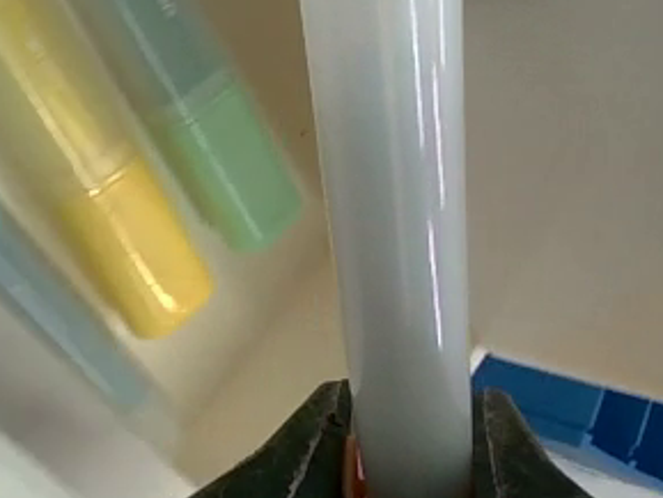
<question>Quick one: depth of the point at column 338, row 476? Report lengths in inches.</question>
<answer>4.8</answer>
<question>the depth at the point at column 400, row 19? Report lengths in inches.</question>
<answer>3.3</answer>
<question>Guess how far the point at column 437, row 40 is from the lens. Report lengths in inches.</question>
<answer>3.4</answer>
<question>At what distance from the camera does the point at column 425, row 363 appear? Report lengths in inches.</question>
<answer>4.1</answer>
